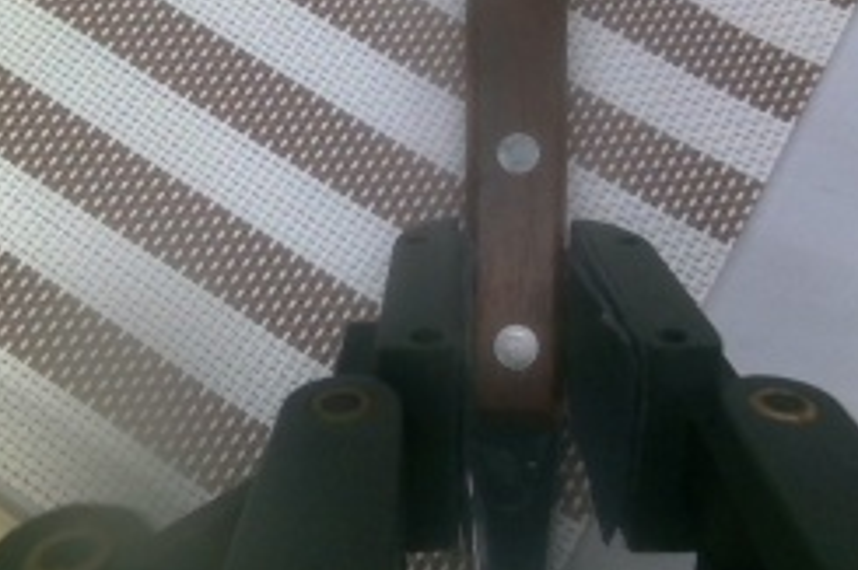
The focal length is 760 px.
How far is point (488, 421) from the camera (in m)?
0.084
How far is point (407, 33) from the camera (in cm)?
11.8
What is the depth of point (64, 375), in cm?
10.6
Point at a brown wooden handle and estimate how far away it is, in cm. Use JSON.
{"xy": [502, 190], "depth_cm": 9.0}
